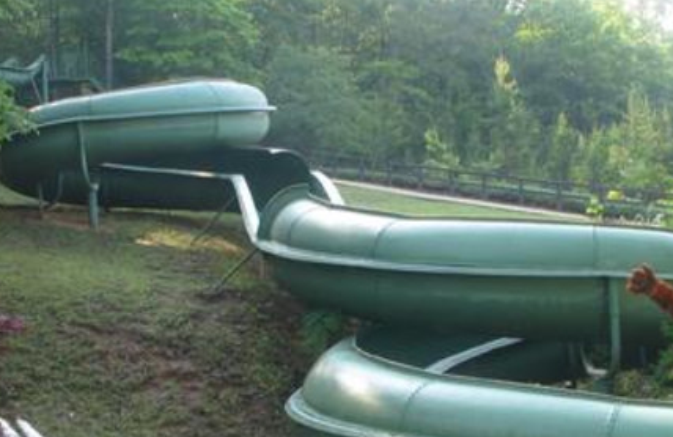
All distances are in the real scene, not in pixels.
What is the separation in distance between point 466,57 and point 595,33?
6905 millimetres

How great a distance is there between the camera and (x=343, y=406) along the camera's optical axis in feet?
43.0

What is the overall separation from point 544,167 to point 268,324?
2517 centimetres

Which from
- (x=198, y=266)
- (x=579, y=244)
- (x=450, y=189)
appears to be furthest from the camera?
(x=450, y=189)

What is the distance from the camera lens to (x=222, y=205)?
2305 centimetres

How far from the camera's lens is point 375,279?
1519cm

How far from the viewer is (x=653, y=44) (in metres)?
58.1

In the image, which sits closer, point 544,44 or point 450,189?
point 450,189

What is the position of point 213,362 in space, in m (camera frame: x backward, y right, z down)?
(-16.22, -1.61, 1.88)

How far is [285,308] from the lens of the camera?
18.2 metres

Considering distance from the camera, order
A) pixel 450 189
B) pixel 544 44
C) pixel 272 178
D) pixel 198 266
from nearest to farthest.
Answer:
pixel 198 266 < pixel 272 178 < pixel 450 189 < pixel 544 44

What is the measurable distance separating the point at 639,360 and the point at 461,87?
122 ft

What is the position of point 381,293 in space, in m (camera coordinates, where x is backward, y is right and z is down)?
(-15.13, 0.55, 0.91)

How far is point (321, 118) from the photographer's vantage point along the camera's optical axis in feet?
135

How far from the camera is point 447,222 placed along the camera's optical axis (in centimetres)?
1498

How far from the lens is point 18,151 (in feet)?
71.1

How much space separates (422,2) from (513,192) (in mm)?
19869

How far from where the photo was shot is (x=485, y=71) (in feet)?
174

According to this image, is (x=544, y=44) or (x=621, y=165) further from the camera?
(x=544, y=44)

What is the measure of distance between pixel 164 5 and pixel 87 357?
84.8 ft

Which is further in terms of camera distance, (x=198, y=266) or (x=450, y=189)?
(x=450, y=189)

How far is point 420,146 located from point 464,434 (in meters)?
35.9

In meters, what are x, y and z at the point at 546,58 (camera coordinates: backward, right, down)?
(-54.26, 9.22, -7.01)
